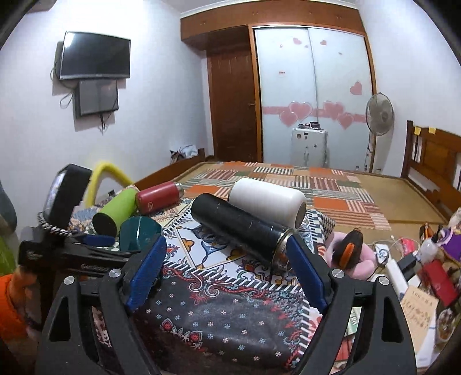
For my lab report, what is the width of the red bottle near (162, 196)?
[A] 3.7cm
[B] 6.0cm
[B] 6.0cm
